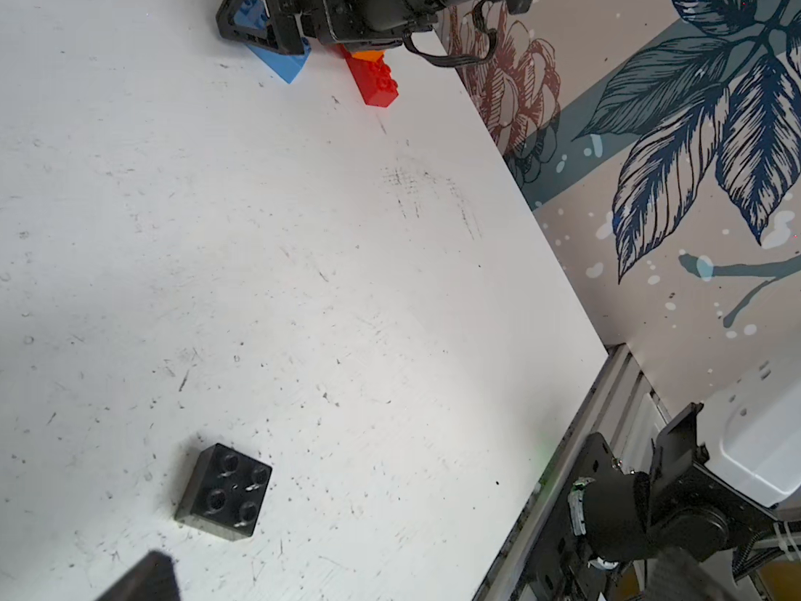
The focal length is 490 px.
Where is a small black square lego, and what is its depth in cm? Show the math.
Location: (227, 487)
Endpoints: (189, 479), (261, 505)
Span in the image = √((261 − 189)² + (505 − 479)²) = 77 px
Physical span ≈ 3.5 cm
Depth = focal length × physical span / span in the image = 490 × 3.5 / 77 = 22.3 cm
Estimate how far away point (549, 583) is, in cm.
37.7
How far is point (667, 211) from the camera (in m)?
0.609
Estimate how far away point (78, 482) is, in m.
0.206
